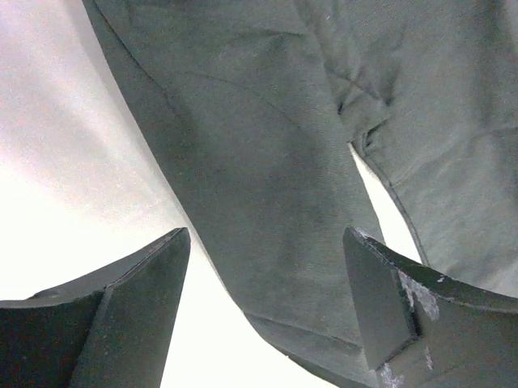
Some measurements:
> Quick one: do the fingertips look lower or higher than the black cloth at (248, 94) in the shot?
Lower
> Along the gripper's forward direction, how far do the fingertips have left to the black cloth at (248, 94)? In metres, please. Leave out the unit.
0.061
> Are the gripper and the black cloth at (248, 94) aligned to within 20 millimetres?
No
